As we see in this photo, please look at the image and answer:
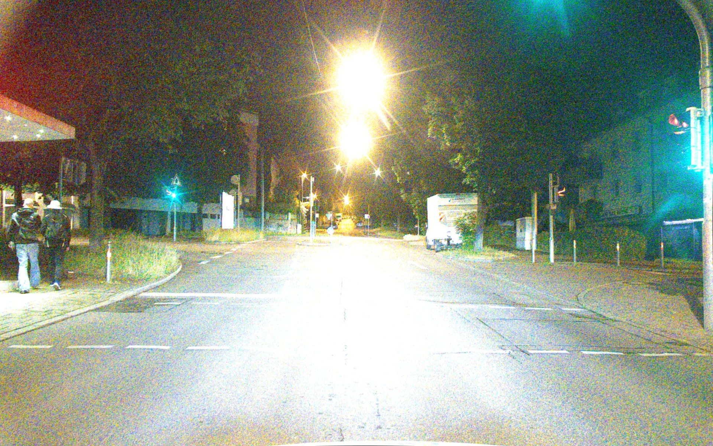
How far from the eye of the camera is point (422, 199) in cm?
4544

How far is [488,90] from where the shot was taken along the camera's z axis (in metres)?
25.1

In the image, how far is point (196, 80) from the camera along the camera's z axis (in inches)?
772

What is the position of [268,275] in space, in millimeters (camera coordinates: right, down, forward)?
(-2659, 1523, 16989)

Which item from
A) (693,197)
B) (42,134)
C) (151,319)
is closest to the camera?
(151,319)

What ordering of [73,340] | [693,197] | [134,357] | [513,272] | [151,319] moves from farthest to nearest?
[693,197] > [513,272] > [151,319] > [73,340] > [134,357]

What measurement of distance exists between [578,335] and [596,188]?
134ft

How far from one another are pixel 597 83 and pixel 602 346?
22.5 meters

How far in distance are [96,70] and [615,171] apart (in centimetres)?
3636

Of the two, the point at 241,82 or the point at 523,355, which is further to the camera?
the point at 241,82

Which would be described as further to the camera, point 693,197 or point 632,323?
point 693,197

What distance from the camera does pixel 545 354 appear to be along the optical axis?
725 centimetres

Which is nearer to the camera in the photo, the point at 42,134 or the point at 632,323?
the point at 632,323

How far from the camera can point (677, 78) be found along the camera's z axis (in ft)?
117

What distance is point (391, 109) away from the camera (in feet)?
145

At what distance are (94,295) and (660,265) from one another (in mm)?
19453

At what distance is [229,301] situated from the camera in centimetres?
1171

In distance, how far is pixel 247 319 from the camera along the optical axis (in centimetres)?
966

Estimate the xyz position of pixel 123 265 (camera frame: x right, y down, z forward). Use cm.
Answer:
(-602, 110, 1511)

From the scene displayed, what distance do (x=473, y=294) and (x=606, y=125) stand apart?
3486 centimetres

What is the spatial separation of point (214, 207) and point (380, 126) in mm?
25496

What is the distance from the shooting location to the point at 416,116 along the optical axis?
4621 centimetres

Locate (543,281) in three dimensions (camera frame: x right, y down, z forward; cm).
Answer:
(492, 161, 1630)
